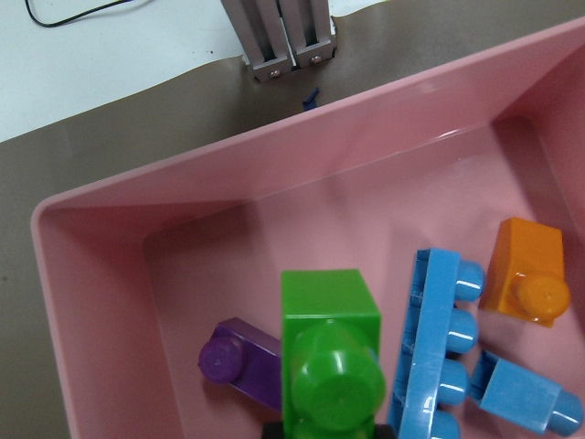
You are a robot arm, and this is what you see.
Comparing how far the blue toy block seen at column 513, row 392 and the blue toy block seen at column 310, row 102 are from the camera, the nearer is the blue toy block seen at column 513, row 392.
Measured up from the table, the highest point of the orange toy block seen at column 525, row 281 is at 6.0 centimeters.
